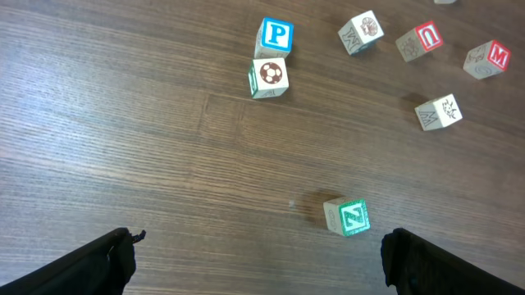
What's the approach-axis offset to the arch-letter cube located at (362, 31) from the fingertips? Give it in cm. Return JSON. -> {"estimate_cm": 23.3}
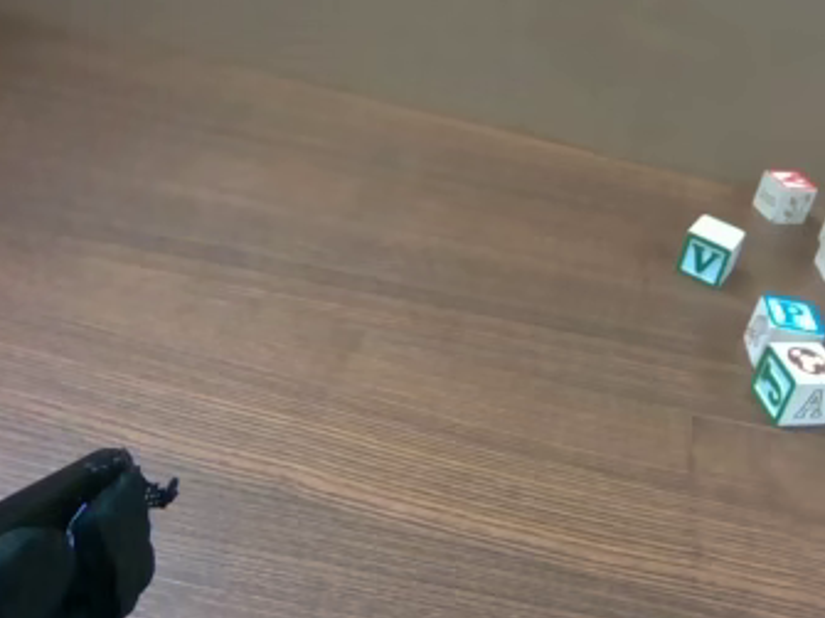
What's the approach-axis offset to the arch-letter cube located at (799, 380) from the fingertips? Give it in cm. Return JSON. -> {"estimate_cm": 23.2}
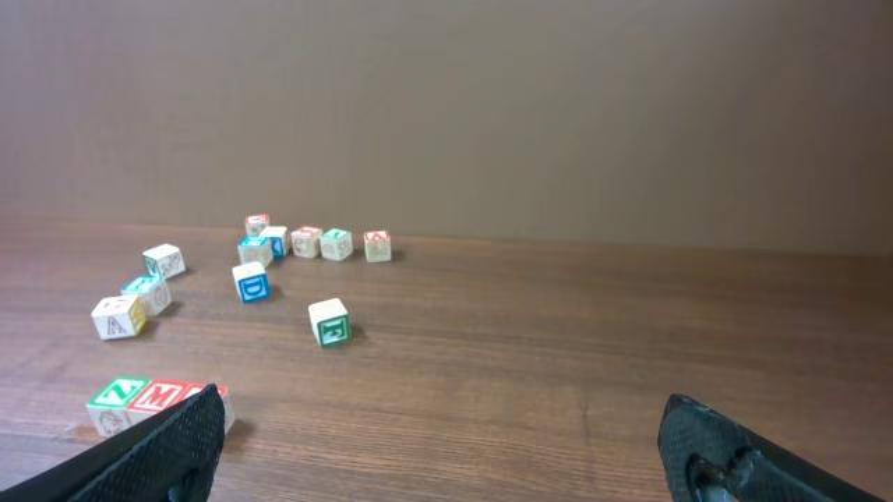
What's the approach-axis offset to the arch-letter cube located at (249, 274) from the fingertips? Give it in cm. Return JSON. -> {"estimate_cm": 35.2}
